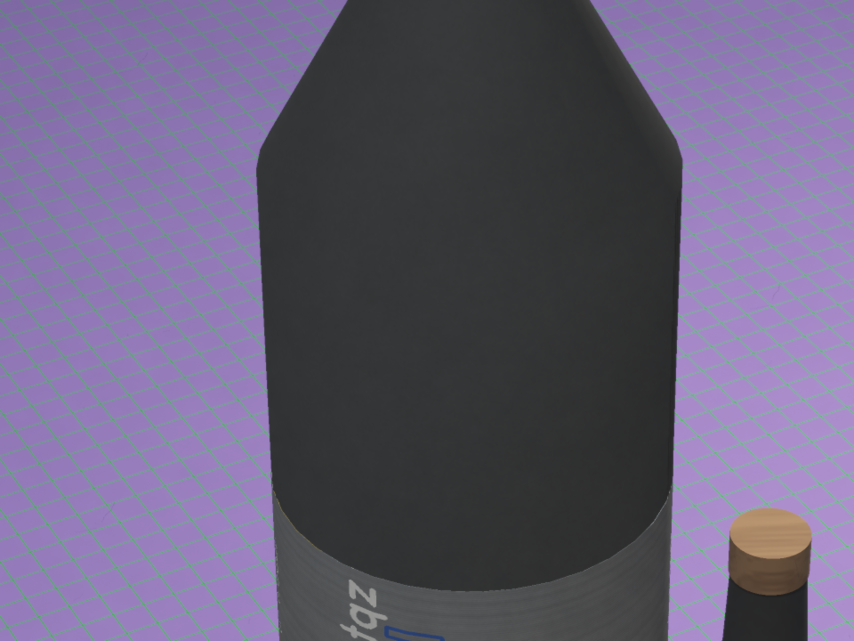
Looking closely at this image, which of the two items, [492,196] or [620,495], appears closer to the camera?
[492,196]

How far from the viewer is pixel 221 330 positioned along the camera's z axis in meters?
1.79

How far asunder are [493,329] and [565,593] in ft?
0.24

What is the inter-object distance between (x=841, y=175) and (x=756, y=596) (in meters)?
0.66

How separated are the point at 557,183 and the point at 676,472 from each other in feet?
3.32

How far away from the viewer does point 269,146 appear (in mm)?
717

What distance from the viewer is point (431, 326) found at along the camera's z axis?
692 millimetres

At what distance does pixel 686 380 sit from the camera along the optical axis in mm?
1751

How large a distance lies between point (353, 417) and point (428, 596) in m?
0.04

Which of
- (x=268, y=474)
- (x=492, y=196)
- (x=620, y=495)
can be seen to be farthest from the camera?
(x=268, y=474)

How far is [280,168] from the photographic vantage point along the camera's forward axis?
70.8cm

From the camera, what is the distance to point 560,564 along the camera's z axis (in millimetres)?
731

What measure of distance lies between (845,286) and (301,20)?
0.41m

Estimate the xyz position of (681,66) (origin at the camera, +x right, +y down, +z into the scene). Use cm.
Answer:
(14.6, -14.5, 200.2)

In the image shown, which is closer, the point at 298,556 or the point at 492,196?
the point at 492,196

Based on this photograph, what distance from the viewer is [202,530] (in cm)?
165.8

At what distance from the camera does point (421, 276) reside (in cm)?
68.6

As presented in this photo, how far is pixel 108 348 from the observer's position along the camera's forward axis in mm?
1781

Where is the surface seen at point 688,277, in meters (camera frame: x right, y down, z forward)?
(0.136, -0.023, 1.826)

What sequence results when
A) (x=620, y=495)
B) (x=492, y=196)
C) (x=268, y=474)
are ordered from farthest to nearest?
(x=268, y=474) → (x=620, y=495) → (x=492, y=196)

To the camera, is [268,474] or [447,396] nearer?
[447,396]

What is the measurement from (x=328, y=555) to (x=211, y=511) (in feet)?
3.06

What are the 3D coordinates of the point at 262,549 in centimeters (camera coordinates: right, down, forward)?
(-7.7, 10.8, 164.5)
